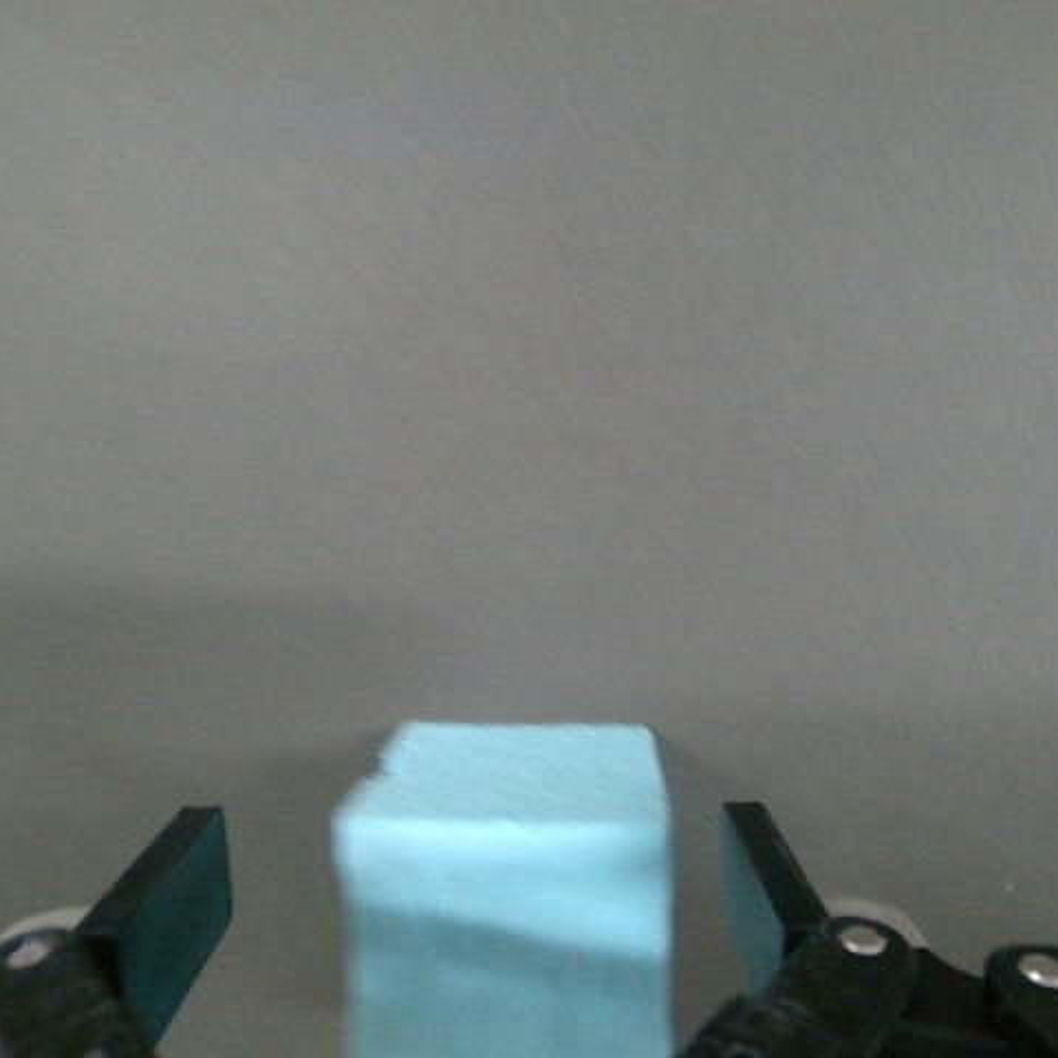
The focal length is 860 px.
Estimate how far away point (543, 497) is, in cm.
20.1
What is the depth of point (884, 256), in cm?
19.2
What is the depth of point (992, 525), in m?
0.19
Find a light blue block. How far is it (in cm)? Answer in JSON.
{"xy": [508, 884], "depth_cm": 15.7}
